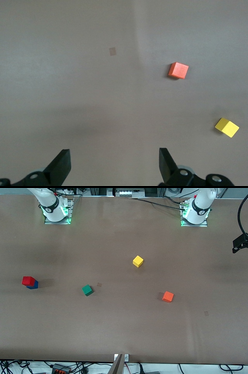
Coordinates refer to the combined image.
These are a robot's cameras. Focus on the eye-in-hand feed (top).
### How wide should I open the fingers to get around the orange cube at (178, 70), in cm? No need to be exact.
6 centimeters

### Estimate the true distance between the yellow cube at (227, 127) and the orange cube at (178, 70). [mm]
287 millimeters

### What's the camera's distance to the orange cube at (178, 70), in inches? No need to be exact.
21 inches

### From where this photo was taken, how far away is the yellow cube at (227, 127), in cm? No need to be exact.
56 centimeters

